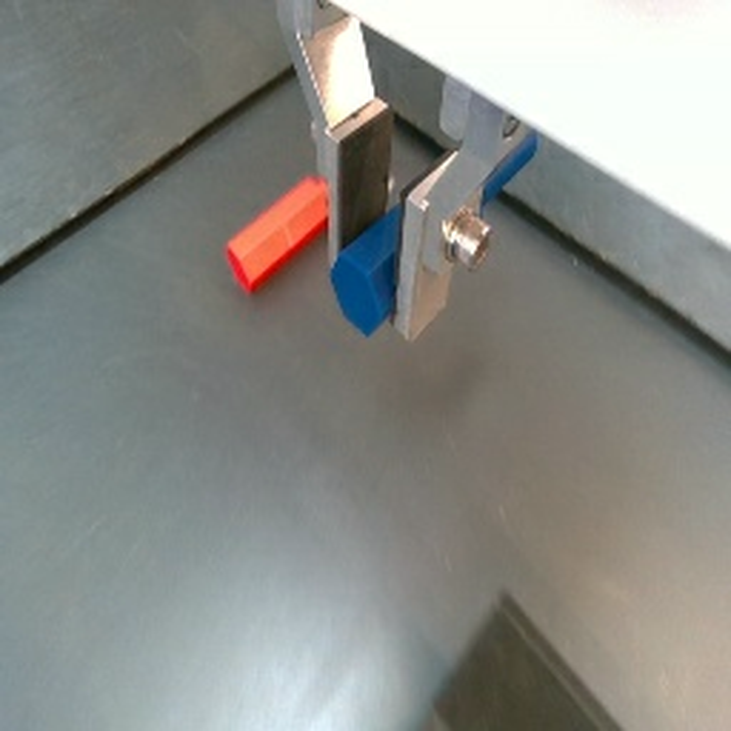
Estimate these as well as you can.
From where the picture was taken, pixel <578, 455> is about 7.5in away.
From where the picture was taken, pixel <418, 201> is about 4.4in away.
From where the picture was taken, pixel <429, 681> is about 6.2in away.
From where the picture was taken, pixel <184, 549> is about 7.1in away.
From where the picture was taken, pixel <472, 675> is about 5.4in away.
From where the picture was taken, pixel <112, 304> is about 9.5in away.
